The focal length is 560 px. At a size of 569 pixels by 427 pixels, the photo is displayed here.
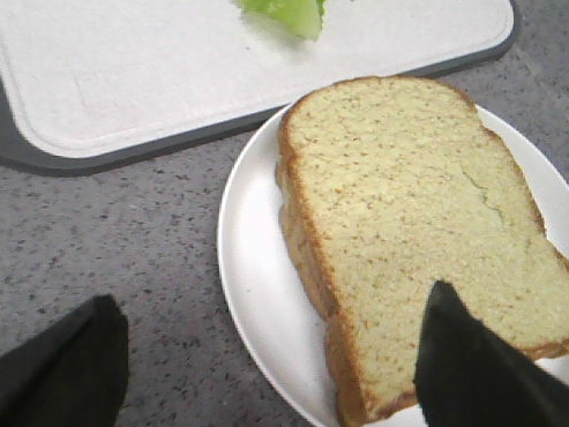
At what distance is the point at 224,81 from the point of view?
0.967 feet

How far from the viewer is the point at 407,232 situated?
233 millimetres

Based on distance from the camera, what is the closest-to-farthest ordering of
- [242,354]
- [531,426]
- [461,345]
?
[531,426] → [461,345] → [242,354]

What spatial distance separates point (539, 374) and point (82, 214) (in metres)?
0.215

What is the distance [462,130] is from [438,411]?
17.7cm

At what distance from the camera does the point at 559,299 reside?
0.788ft

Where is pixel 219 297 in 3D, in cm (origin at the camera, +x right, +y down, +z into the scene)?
(-2.8, 3.7, 24.9)

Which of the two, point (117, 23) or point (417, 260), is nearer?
point (417, 260)

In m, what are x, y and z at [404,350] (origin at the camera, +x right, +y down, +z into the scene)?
(0.047, 0.053, 0.220)

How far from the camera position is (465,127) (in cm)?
25.9

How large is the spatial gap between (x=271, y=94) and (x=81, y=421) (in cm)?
22.7

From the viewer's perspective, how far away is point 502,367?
0.285ft

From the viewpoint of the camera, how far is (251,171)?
0.867 feet

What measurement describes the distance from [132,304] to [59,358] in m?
0.159

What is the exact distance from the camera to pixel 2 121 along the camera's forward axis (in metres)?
0.259

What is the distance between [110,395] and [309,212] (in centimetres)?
13.4

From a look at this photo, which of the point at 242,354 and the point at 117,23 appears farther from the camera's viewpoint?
the point at 117,23

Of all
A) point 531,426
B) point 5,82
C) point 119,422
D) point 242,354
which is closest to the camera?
point 531,426

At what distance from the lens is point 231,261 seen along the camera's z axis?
0.245m

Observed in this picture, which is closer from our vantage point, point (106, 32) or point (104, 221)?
point (104, 221)

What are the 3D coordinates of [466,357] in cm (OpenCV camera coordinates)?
(3.1, 2.5, 9.7)

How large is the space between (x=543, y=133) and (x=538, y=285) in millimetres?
127

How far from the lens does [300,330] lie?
0.801 feet
